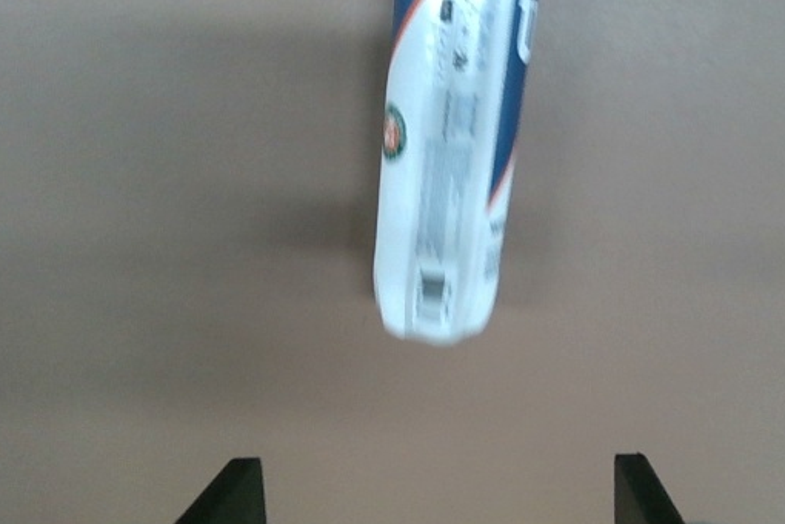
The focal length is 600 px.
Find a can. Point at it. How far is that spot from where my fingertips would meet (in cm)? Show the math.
Where the fingertips would meet: pixel (440, 464), depth ≈ 16.4 cm
Can: pixel (448, 137), depth ≈ 30.0 cm
Forward = object depth - fingertip depth = 30.0 - 16.4 = 13.6 cm
Right of the fingertips ≈ -0.5 cm
Down from the fingertips ≈ -11.5 cm
Straight-line distance = √(forward² + right² + down²) = √(13.6² + (-0.5)² + (-11.5)²) = 17.8 cm
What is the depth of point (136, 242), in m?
0.389
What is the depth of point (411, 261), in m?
0.325
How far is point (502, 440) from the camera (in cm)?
44.7
